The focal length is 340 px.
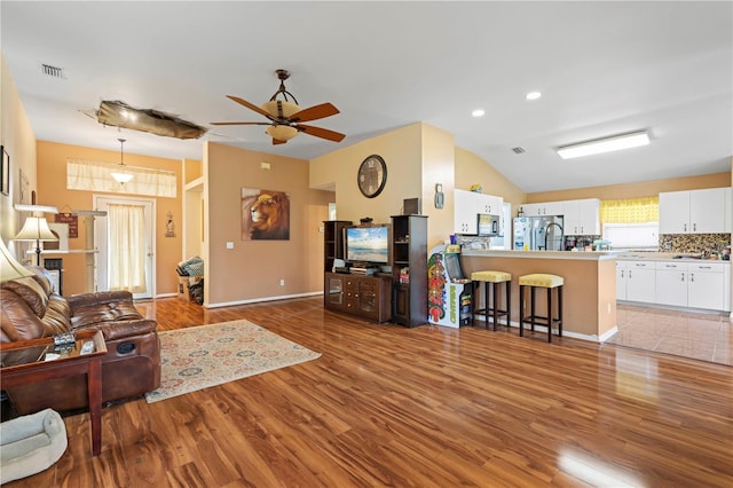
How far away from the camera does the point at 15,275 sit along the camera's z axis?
6.35 feet

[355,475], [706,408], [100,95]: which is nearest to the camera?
[355,475]

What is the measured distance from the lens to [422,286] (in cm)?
502

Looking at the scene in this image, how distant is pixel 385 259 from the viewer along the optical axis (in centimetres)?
528

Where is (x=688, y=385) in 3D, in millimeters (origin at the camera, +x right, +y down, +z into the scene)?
(2673, 1173, 2826)

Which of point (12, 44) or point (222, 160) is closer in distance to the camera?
point (12, 44)

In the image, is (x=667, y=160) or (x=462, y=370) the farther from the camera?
(x=667, y=160)

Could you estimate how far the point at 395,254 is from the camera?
5.11 m

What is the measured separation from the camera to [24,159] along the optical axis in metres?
4.68

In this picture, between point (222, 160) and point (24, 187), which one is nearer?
point (24, 187)

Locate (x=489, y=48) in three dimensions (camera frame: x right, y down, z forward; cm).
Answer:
(112, -178, 311)

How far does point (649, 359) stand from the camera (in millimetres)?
3461

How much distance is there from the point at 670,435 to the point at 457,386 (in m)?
1.34

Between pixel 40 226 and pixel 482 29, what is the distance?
5021mm

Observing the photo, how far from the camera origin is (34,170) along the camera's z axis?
5758mm

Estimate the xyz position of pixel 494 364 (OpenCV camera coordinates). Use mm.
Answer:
(1248, 1181, 3332)

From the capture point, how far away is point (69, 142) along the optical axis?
610 centimetres

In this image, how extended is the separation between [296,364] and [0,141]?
3.44 m

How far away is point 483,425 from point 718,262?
5.93m

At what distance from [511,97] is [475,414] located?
365 centimetres

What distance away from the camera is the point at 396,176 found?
17.6 feet

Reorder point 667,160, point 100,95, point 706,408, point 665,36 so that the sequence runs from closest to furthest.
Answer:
point 706,408 → point 665,36 → point 100,95 → point 667,160

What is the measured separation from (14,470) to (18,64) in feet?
12.4
